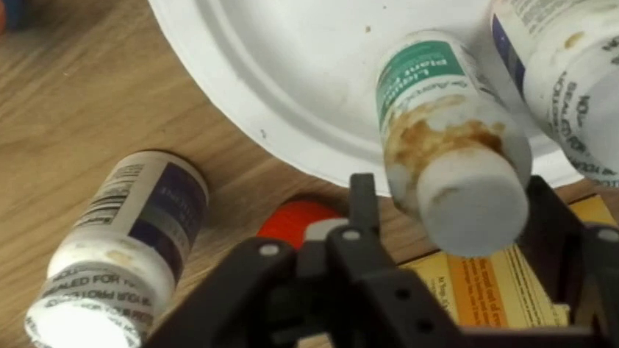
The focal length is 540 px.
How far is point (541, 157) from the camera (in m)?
0.221
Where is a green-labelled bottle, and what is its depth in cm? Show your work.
Location: (435, 109)
Endpoints: (390, 190), (505, 108)
Span in pixels = √((505 − 390)² + (190 − 108)²) = 141 px
Actual span ≈ 4.0 cm
Distance = focal length × actual span / span in pixels = 540 × 4.0 / 141 = 15.3 cm
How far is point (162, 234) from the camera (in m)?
0.208
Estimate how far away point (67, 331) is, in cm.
18.4
